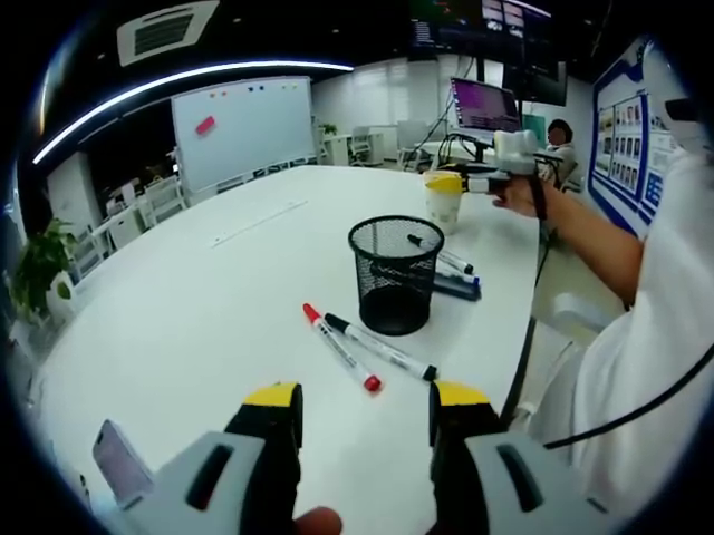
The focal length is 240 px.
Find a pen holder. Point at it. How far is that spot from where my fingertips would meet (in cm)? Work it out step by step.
Where the fingertips would meet: at (360, 361), depth ≈ 12.4 cm
Pen holder: at (395, 272), depth ≈ 19.3 cm
Forward = object depth - fingertip depth = 19.3 - 12.4 = 6.9 cm
Right of the fingertips ≈ 2.7 cm
Down from the fingertips ≈ -5.0 cm
Straight-line distance = √(forward² + right² + down²) = √(6.9² + 2.7² + (-5.0)²) = 8.9 cm
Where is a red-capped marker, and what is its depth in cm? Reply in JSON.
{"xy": [370, 381], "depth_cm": 18.8}
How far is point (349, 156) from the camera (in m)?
4.415
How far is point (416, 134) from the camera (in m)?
2.475
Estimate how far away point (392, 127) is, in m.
4.575
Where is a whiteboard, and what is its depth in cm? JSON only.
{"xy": [261, 128], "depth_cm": 111.8}
